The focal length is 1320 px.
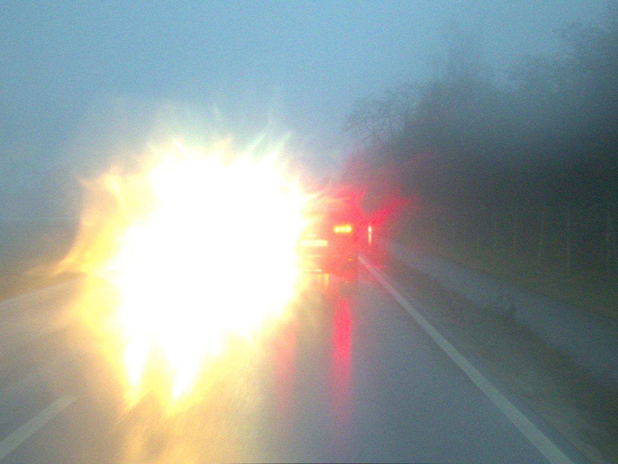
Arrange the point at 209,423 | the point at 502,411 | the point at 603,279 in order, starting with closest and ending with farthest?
1. the point at 209,423
2. the point at 502,411
3. the point at 603,279

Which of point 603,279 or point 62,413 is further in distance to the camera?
point 603,279

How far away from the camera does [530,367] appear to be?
13.5 meters

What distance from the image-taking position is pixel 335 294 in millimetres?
24902

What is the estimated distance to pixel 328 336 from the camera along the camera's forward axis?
24.7 meters

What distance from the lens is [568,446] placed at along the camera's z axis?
856 centimetres

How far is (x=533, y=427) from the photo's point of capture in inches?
368

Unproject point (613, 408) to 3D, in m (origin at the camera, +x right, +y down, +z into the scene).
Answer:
(2.45, 1.40, 10.61)

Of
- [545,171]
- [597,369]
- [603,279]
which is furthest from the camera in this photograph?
[545,171]

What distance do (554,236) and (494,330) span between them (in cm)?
2229

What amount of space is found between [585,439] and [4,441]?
3894 mm

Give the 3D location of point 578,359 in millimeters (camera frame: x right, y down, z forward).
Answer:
(2839, 1325, 13887)

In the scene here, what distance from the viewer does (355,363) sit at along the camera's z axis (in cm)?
2464

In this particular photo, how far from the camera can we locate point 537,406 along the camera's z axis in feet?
34.0

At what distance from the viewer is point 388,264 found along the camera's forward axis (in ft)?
81.1

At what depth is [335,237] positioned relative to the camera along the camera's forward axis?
24709 mm

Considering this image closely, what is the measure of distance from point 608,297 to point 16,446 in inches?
755

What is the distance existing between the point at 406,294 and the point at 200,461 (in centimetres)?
1593

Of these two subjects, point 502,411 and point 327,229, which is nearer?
point 502,411

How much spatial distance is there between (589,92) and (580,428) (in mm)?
28875

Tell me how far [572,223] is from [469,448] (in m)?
31.1

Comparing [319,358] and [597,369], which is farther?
[319,358]

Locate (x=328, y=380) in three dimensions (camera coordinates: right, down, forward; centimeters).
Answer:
(37, 274, 2467)
